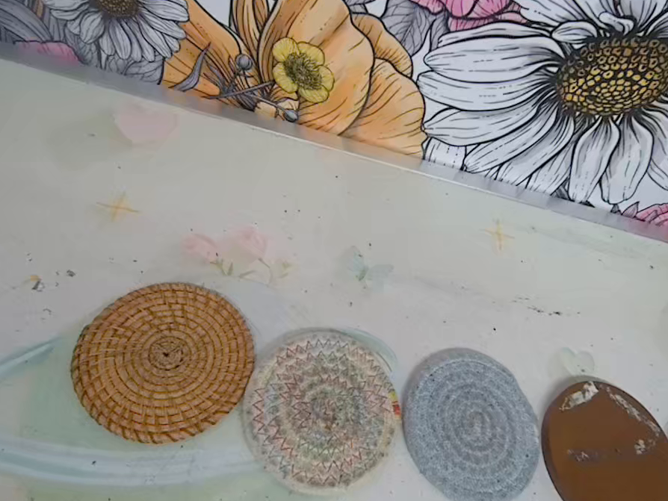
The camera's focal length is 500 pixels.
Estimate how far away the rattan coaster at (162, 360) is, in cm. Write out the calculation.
Real size ≈ 10.6 cm
Edge pixels: (110, 304), (217, 421)
Apparent size = √((217 − 110)² + (421 − 304)²) = 159 px
Distance = focal length × real size ÷ apparent size = 500 × 10.6 ÷ 159 = 33.3 cm
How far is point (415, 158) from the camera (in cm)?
54.3
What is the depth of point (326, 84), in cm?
48.8
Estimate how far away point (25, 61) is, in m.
0.453
